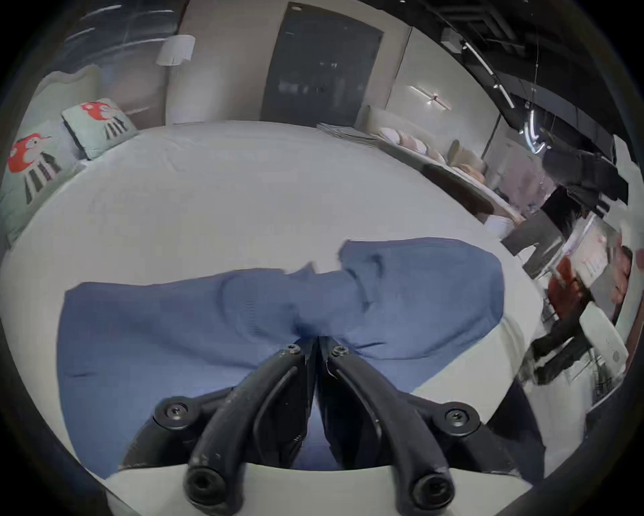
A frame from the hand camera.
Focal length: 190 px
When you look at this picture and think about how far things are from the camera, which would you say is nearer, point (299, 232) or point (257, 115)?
point (299, 232)
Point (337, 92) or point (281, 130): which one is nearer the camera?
point (281, 130)
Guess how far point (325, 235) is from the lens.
approximately 0.220m
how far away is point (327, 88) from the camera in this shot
approximately 2.014m
